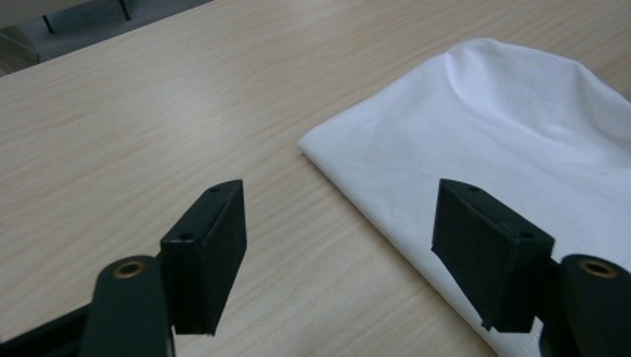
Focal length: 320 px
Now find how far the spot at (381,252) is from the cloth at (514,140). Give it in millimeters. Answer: 103 mm
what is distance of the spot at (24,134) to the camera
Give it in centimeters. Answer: 26.2 cm
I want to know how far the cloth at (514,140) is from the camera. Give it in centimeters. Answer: 19.0 cm
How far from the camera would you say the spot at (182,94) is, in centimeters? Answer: 27.5 cm
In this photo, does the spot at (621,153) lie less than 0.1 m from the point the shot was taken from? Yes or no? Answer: no
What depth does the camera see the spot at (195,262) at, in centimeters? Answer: 6.9 cm
